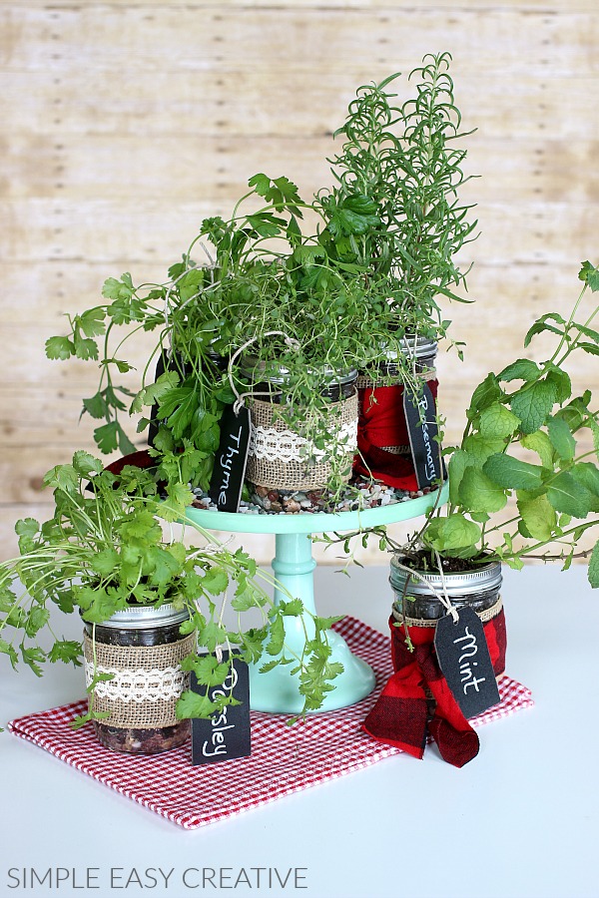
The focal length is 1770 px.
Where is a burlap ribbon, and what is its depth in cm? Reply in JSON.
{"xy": [138, 681], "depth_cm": 139.7}
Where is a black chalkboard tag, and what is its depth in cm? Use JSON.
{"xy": [225, 721], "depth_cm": 141.4}
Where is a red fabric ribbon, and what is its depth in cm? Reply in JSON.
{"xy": [412, 698], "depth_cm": 145.7}
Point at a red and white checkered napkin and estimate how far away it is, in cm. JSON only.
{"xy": [245, 773], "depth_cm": 139.6}
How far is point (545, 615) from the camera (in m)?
1.755
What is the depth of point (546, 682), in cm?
158.2
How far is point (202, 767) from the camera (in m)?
1.404
